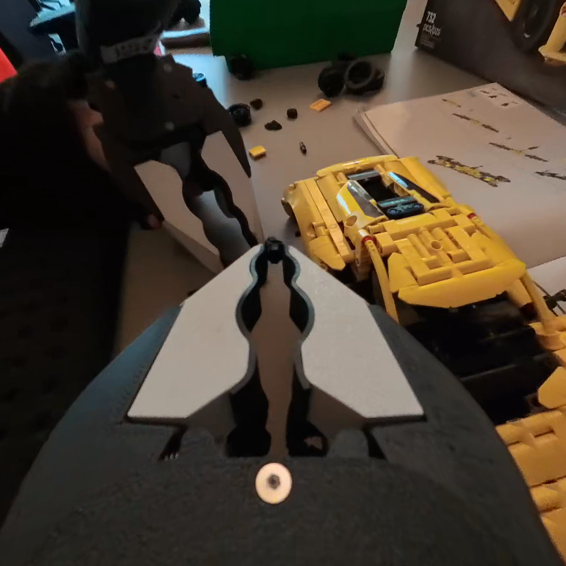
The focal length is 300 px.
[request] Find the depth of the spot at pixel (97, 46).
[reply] About 6.4 in.
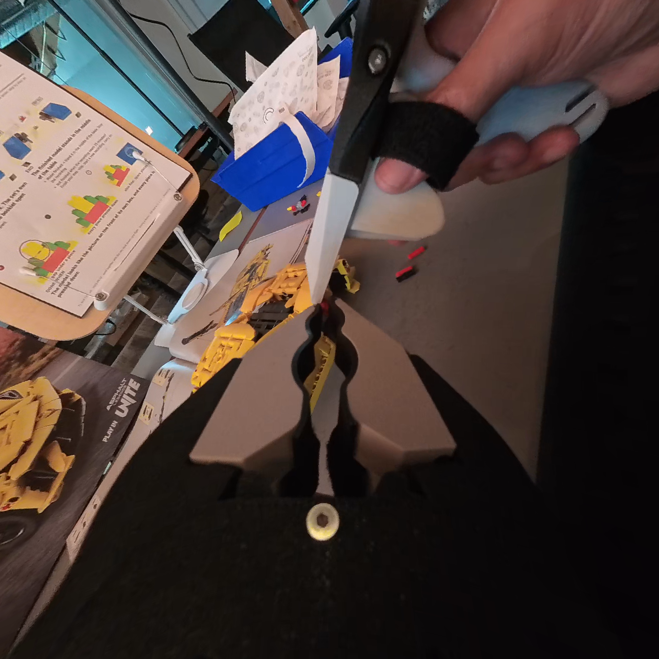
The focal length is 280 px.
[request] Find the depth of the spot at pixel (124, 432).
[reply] About 16.8 in.
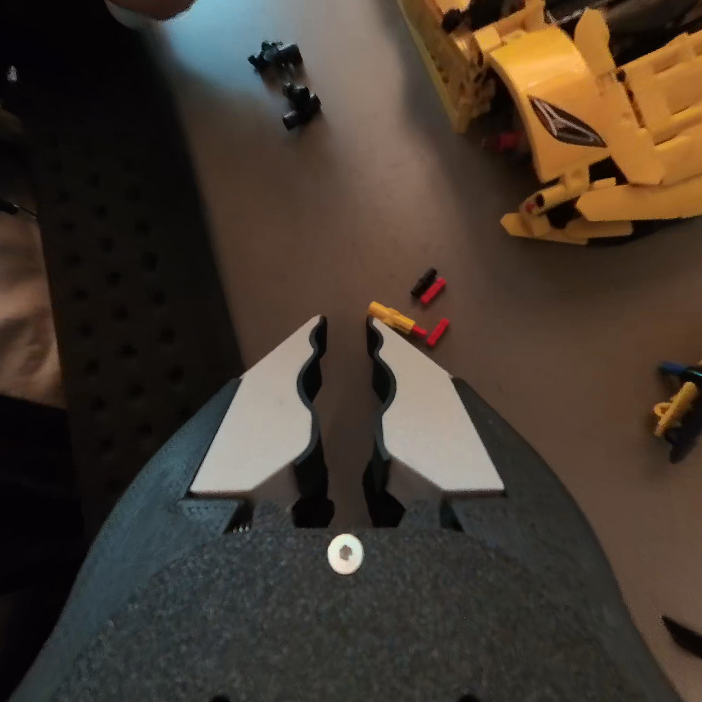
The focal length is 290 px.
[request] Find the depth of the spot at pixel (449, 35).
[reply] About 5.1 in.
